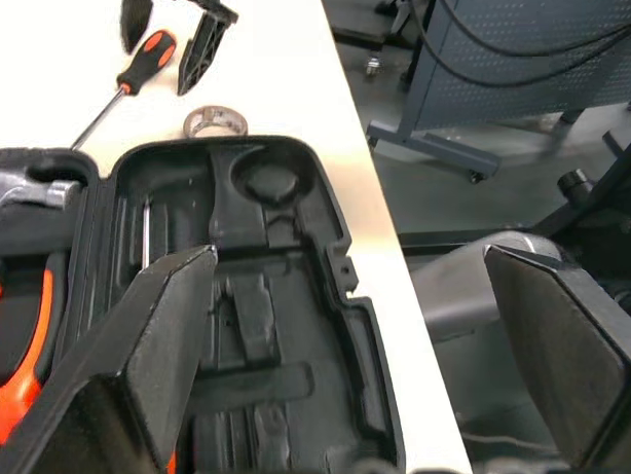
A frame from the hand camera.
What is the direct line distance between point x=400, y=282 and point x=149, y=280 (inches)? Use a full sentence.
Point x=149, y=280 lies at a distance from point x=400, y=282 of about 7.8 in.
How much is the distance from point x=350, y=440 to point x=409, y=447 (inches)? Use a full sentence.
Measured point to point, point x=350, y=440 and point x=409, y=447 are 1.2 in apart.
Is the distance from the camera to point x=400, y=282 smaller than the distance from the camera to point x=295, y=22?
Yes
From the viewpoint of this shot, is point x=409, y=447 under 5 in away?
No
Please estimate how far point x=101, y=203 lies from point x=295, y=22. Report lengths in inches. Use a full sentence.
Between point x=101, y=203 and point x=295, y=22, the distance is 11.5 in.
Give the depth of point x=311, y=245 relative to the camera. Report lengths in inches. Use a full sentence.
Point x=311, y=245 lies at roughly 9.8 in from the camera.
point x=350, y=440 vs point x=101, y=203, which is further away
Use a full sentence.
As for point x=350, y=440 and point x=101, y=203, the farther away is point x=101, y=203.
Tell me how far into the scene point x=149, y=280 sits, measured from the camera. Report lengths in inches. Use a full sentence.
From where the picture was taken, point x=149, y=280 is about 3.0 in away.
